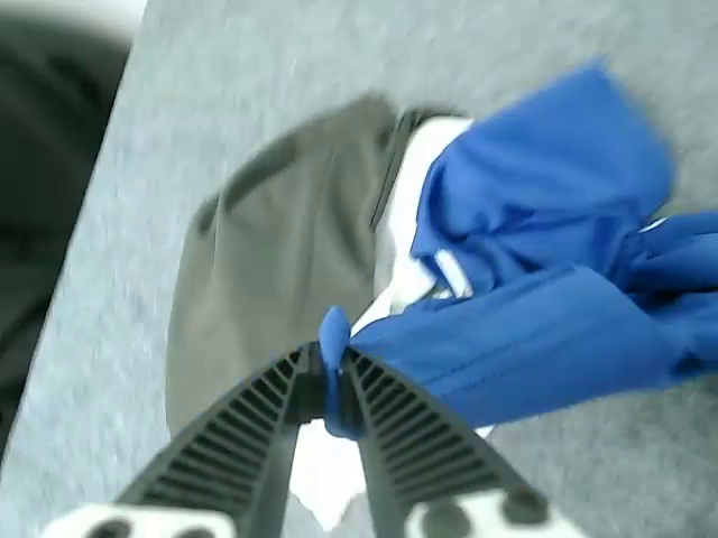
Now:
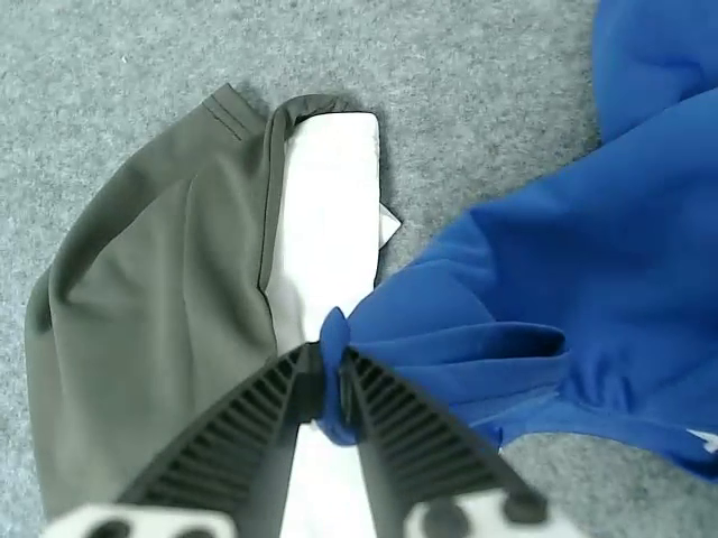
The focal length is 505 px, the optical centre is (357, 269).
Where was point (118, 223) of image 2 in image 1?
[271, 173]
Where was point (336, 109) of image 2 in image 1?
[448, 118]
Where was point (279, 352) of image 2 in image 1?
[373, 278]
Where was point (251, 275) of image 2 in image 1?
[367, 218]
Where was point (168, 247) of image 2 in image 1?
[311, 189]
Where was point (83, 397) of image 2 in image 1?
[229, 279]
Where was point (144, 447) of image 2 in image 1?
[264, 321]
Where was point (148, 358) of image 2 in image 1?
[280, 262]
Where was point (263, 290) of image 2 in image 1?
[373, 229]
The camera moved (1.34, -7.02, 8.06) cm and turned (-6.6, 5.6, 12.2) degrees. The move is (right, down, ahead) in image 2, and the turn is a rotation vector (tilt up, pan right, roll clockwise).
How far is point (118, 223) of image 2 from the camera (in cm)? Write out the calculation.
Same point in image 1: (271, 173)
Lens distortion: small
Corrected for the turn = (271, 173) rotated by (6.6, -5.6, -12.2) degrees = (191, 136)
Disparity in y = 136 - 223 = -87 px
Pixels from centre = 136 - 269 = -133 px
Depth = (focal length · move down - pixels from centre · move ahead) / disparity = (505 · (-7.02) - (-133) · 8.06) / (-87) = (-3545.1 - (-1071.98)) / (-87) = -2473.12 / (-87) = 28.4 cm
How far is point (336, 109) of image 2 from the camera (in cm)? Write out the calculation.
Same point in image 1: (448, 118)
Lens distortion: small
Corrected for the turn = (448, 118) rotated by (6.6, -5.6, -12.2) degrees = (360, 43)
Disparity in y = 43 - 109 = -66 px
Pixels from centre = 43 - 269 = -226 px
Depth = (focal length · move down - pixels from centre · move ahead) / disparity = (505 · (-7.02) - (-226) · 8.06) / (-66) = (-3545.1 - (-1821.56)) / (-66) = -1723.54 / (-66) = 26.1 cm
